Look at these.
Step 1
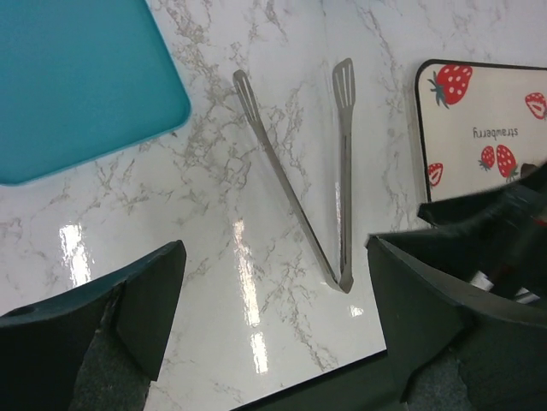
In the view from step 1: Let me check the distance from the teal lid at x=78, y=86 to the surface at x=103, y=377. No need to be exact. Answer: 31 centimetres.
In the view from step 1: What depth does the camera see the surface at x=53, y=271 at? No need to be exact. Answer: 30 centimetres.
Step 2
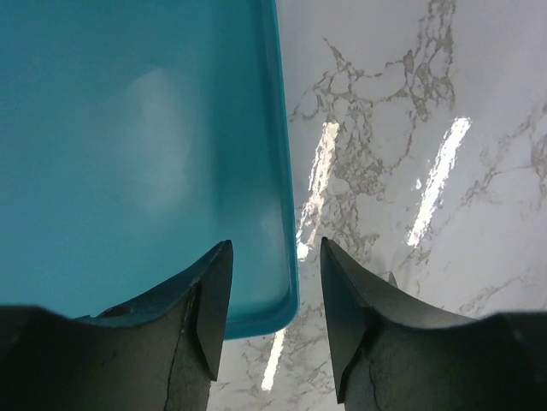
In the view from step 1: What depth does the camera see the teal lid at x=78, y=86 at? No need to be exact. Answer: 31 centimetres.
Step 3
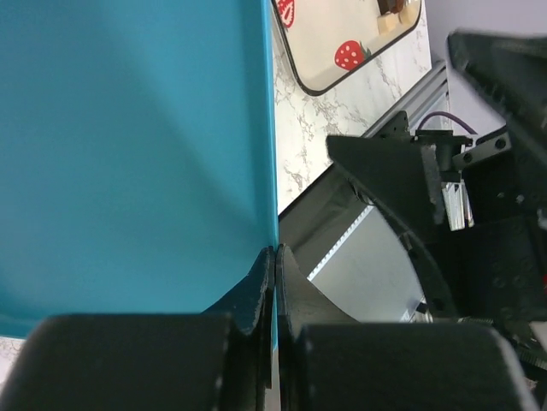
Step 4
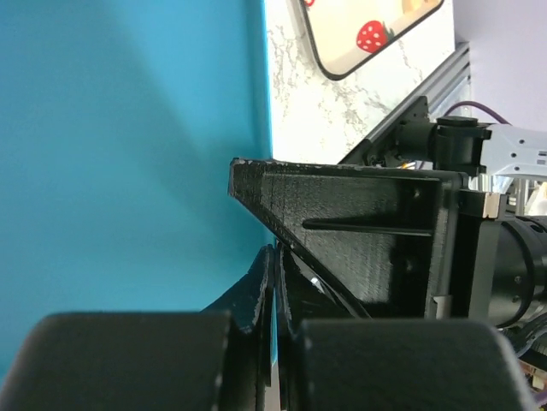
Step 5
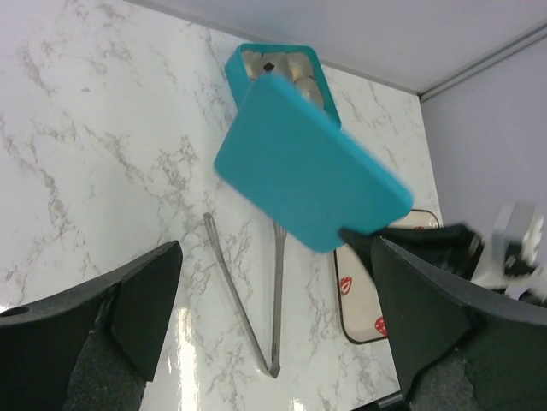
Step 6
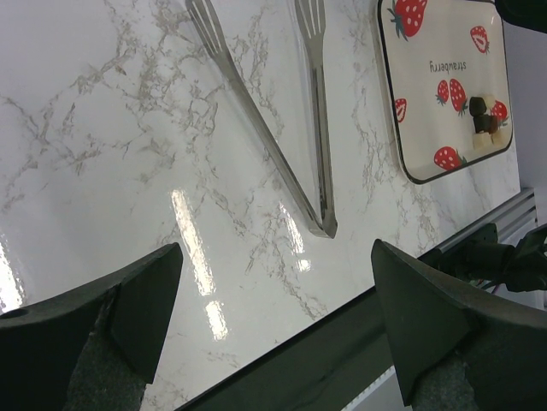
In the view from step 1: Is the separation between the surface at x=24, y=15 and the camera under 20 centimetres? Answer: No.
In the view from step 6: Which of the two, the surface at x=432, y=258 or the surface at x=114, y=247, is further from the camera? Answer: The surface at x=432, y=258.
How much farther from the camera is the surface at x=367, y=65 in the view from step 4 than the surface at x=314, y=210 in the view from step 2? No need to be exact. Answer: 31 centimetres.
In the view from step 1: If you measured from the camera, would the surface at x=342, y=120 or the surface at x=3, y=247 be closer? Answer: The surface at x=3, y=247.
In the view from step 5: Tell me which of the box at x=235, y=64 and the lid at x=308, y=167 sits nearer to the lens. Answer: The lid.
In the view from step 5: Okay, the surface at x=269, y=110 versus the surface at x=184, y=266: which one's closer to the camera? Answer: The surface at x=269, y=110.
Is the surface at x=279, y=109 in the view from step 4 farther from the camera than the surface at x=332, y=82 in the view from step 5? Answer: No.
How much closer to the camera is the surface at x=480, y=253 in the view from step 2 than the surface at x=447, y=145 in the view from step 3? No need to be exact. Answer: 28 centimetres.
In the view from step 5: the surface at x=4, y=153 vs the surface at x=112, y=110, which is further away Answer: The surface at x=112, y=110.
